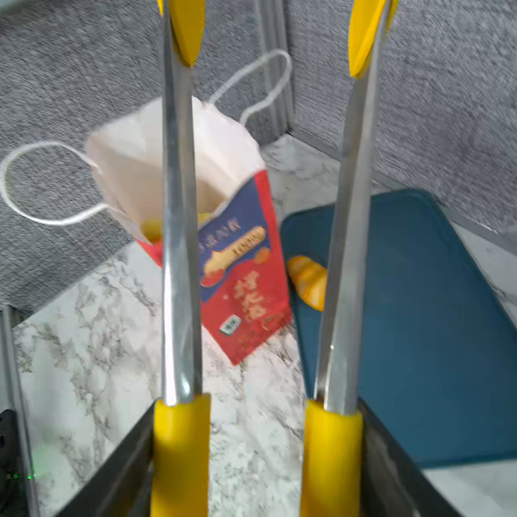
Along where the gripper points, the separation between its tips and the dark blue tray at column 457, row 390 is 17.9 centimetres.
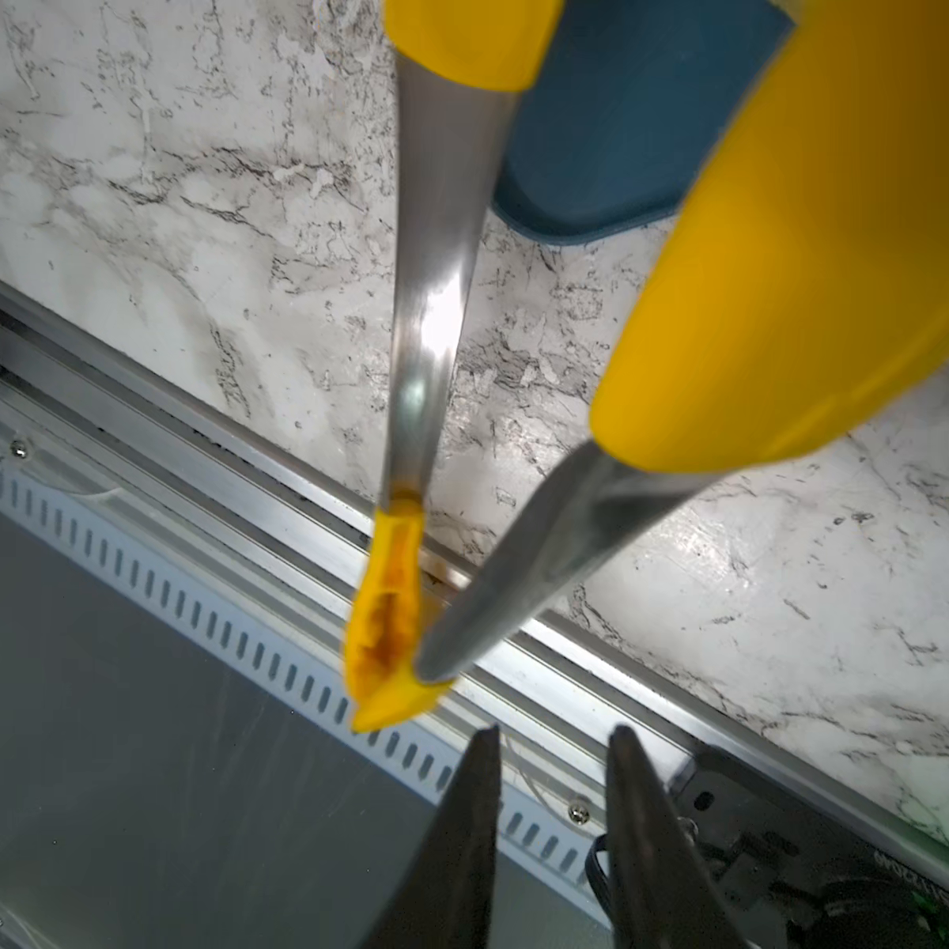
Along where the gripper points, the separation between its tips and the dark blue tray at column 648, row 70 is 14.7 centimetres.
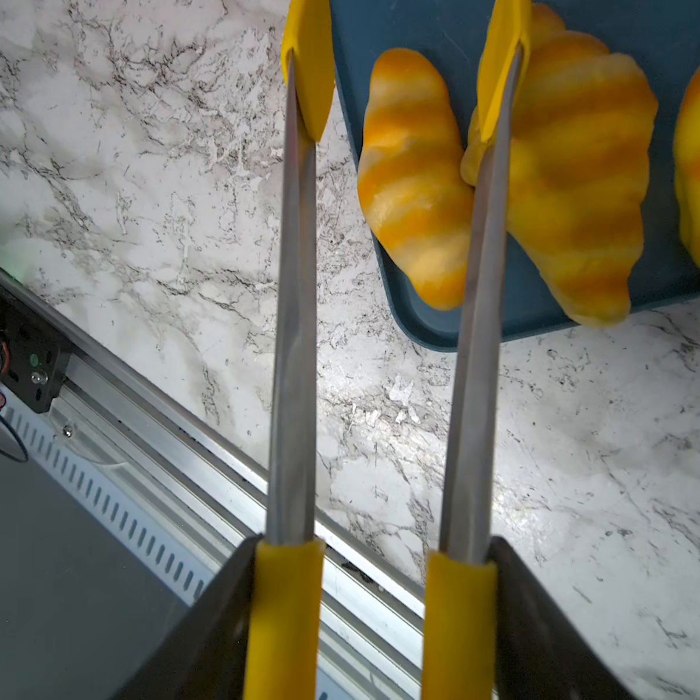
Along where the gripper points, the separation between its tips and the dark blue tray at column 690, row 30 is 16.8 centimetres.
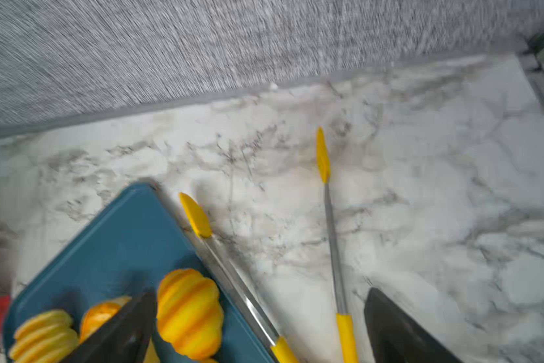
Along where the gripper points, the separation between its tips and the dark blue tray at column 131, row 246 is 17.4 centimetres.
